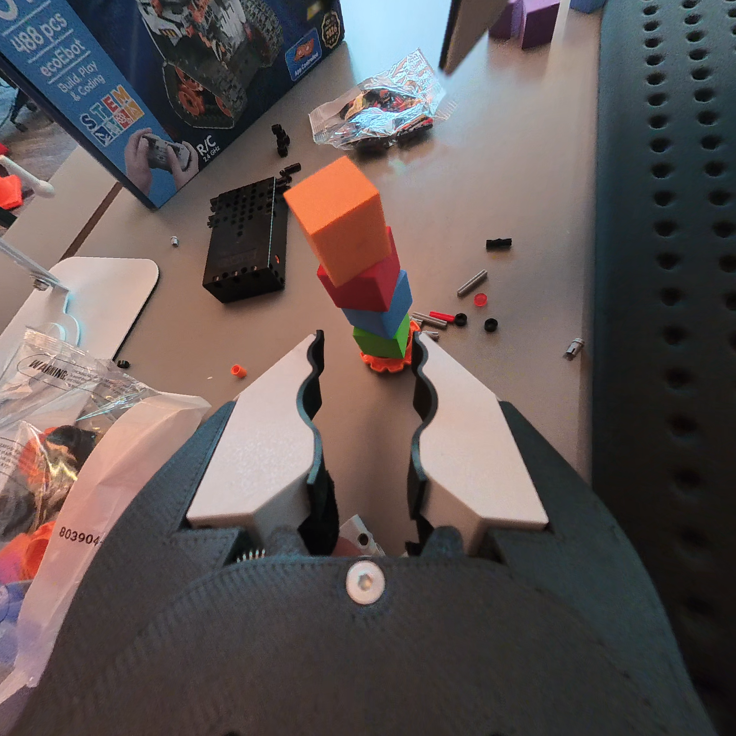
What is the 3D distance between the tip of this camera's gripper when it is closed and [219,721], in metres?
0.13

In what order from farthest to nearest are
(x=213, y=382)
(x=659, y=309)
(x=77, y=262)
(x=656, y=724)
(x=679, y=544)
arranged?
(x=77, y=262) > (x=213, y=382) > (x=659, y=309) > (x=679, y=544) > (x=656, y=724)

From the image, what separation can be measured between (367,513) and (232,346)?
15.6 cm

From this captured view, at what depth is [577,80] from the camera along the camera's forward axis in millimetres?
252

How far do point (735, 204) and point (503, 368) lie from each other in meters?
0.14

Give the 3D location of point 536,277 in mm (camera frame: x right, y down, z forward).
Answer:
(106, -57, 194)

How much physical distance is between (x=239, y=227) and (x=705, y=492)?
1.035ft

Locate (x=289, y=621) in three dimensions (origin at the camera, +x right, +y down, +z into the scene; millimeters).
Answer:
(-11, 37, 45)

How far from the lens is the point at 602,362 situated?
0.16 m

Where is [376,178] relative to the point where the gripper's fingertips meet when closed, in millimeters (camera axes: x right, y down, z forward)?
(7, -150, 117)

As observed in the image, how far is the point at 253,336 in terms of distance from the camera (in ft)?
0.77

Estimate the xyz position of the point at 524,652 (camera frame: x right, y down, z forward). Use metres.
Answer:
(0.021, 0.039, 0.042)

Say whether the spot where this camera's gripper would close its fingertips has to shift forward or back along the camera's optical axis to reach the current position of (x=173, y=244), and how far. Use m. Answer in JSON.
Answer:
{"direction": "forward", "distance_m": 0.151}

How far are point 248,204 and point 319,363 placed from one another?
0.20 metres

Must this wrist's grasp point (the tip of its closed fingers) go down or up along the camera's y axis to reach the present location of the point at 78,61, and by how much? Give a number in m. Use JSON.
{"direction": "up", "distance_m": 0.224}

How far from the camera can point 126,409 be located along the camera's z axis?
0.19 m

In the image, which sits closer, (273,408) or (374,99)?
(273,408)

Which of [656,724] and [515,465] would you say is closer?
[656,724]

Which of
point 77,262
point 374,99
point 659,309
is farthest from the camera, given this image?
point 77,262

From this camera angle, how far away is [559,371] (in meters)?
0.17

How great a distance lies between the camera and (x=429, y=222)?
0.23m

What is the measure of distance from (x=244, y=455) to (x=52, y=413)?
9.47 inches

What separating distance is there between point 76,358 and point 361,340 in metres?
0.23

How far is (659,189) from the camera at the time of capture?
0.17m

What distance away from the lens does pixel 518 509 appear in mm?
64

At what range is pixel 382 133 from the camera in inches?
10.60

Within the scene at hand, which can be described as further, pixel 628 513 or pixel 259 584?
pixel 628 513
